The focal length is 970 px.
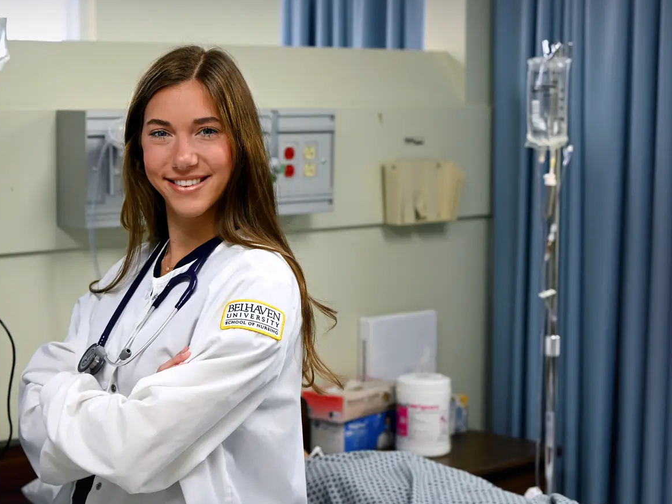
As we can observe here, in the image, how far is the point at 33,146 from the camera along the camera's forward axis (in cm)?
246

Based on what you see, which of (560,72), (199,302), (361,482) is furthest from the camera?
(560,72)

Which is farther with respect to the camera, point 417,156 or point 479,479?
point 417,156

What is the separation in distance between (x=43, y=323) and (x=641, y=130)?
179 centimetres

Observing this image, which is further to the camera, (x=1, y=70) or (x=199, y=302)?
(x=1, y=70)

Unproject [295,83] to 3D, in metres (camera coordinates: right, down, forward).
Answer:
(-0.13, -0.52, 2.98)

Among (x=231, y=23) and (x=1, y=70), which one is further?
(x=231, y=23)

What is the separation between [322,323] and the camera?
3.05m

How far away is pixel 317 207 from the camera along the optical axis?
2.88 metres

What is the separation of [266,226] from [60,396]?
1.55 feet

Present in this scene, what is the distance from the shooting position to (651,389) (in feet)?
9.47

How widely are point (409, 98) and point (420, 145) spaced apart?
0.16 meters

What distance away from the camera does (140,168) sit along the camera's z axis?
1905mm

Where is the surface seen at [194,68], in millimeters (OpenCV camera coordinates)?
(-255, -331, 1737)

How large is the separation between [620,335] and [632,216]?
39 cm

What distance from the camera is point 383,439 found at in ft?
9.78

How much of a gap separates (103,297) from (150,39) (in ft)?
3.56

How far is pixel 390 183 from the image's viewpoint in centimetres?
313

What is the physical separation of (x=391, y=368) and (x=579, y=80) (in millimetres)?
1098

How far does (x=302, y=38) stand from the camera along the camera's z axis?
3.59 m

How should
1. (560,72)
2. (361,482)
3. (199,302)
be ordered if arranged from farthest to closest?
(560,72), (361,482), (199,302)

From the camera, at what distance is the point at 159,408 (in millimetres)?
1523

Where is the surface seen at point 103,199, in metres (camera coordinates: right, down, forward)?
(-0.59, -0.13, 2.45)
